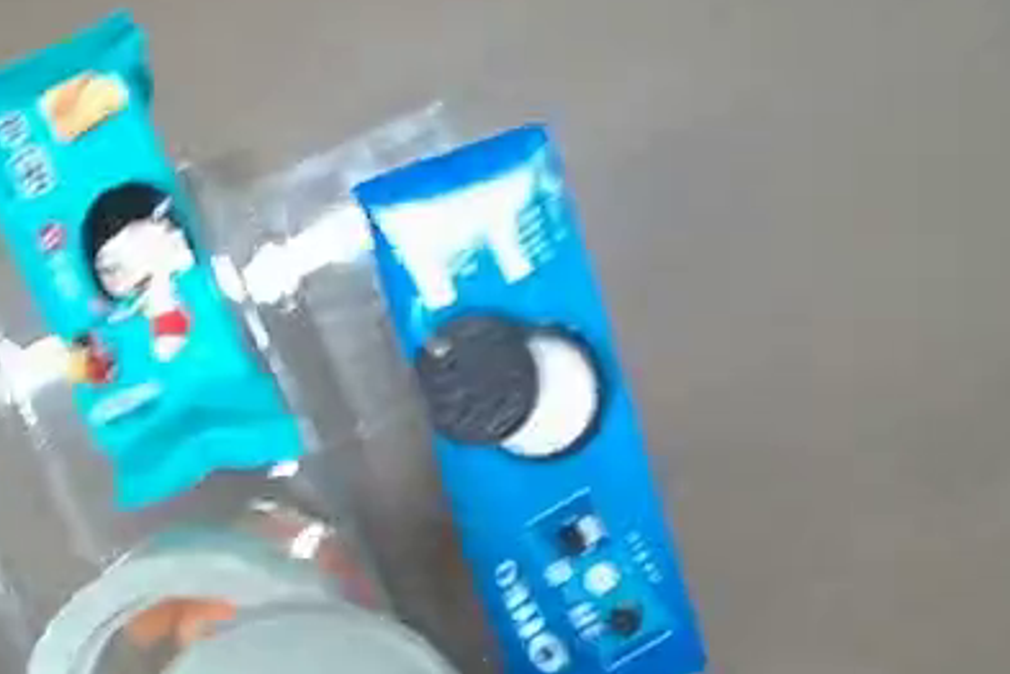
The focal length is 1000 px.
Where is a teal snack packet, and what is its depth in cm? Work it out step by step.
Pixel: (60, 145)
Edge pixels: (34, 55), (203, 478)
Size in the image = √((203 − 34)² + (478 − 55)²) = 456 px
Physical size ≈ 11.9 cm
Distance = focal length × physical size / size in the image = 1000 × 11.9 / 456 = 26.1 cm
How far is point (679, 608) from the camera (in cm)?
30.4
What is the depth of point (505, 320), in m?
0.297
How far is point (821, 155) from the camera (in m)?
0.371
